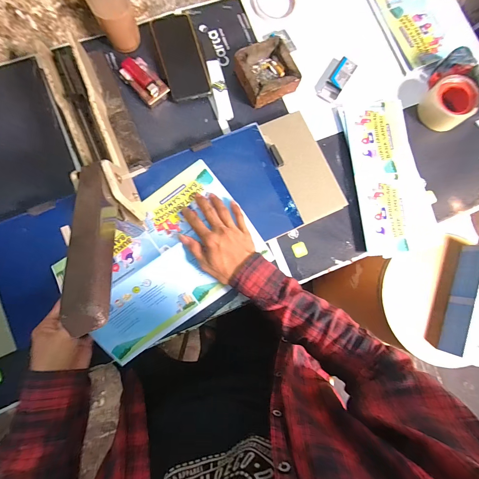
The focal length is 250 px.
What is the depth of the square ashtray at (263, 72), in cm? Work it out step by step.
Endpoints: (252, 43), (281, 98)
Actual size: about 11.7 cm
Apparent size = sqrt((281 - 252)^2 + (98 - 43)^2) = 62 px
Distance from the camera = focal length * actual size / apparent size = 250 * 11.7 / 62 = 47.2 cm
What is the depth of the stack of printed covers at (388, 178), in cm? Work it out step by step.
Endpoints: (374, 102), (404, 252)
Actual size: about 29.2 cm
Apparent size = sqrt((404 - 374)^2 + (252 - 102)^2) = 153 px
Distance from the camera = focal length * actual size / apparent size = 250 * 29.2 / 153 = 47.7 cm
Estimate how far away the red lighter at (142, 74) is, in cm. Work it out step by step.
Endpoints: (123, 60), (159, 93)
Actual size: about 9.0 cm
Apparent size = sqrt((159 - 123)^2 + (93 - 60)^2) = 49 px
Distance from the camera = focal length * actual size / apparent size = 250 * 9.0 / 49 = 45.9 cm
